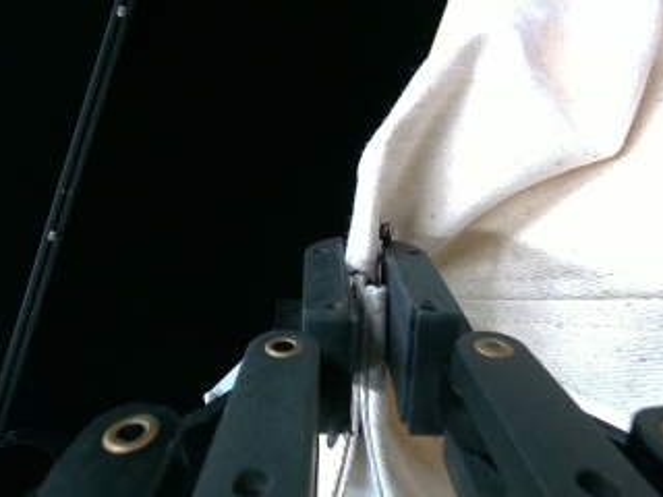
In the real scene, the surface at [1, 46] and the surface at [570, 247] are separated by 112.3 cm, point to point.
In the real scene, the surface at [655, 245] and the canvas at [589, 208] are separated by 2.4 cm, point to point.
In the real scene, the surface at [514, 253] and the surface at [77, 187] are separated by 104.4 cm, point to point.
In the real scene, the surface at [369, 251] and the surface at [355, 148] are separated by 106.7 cm, point to point.
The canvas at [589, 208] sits 16.2 cm from the camera.
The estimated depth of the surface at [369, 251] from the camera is 10.1 cm.
